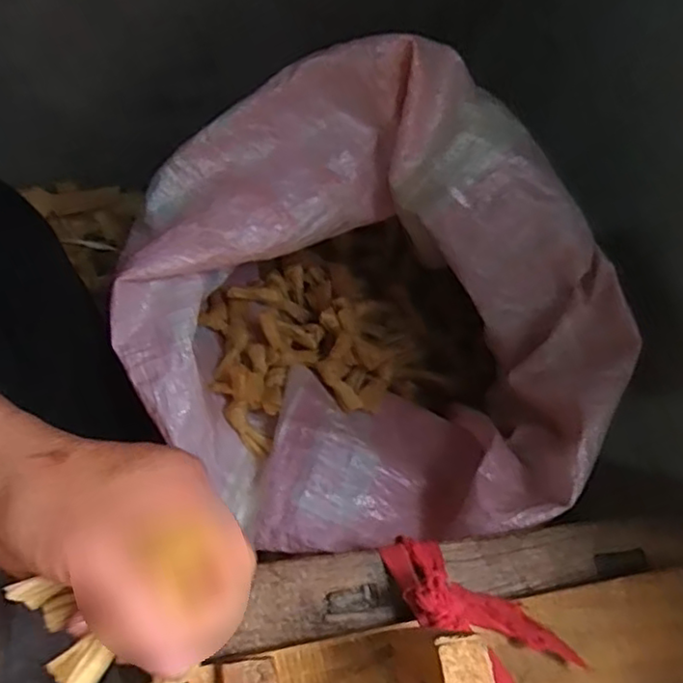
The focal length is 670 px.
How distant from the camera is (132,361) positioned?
1.463 ft

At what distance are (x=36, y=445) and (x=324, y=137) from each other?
0.317 meters

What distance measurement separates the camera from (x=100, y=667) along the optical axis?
0.750 feet

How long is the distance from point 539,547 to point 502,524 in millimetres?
28

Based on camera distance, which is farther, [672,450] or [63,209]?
[63,209]

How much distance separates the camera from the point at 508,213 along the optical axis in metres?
0.442

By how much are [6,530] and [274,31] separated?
1.749 ft

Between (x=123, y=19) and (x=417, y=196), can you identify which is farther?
(x=123, y=19)

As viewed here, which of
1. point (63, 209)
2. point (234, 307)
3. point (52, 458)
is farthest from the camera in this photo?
point (63, 209)

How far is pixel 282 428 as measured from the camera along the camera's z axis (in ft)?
1.629

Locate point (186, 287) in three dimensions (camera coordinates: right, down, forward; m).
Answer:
(-0.109, -0.037, 0.465)

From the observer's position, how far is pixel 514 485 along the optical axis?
450mm

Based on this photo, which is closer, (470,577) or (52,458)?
(52,458)

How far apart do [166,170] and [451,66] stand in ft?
0.672

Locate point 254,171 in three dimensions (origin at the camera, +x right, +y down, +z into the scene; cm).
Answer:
(-6.4, -12.2, 48.9)

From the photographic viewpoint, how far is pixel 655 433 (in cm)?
50.2

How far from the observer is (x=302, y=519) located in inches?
17.63

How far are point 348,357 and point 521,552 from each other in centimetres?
23.1

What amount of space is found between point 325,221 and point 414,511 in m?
0.219

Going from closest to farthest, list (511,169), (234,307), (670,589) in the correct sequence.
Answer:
(670,589)
(511,169)
(234,307)

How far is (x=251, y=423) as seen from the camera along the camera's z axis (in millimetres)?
523

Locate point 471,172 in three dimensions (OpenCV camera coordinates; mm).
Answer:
(82, -108, 446)

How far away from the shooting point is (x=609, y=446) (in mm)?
541
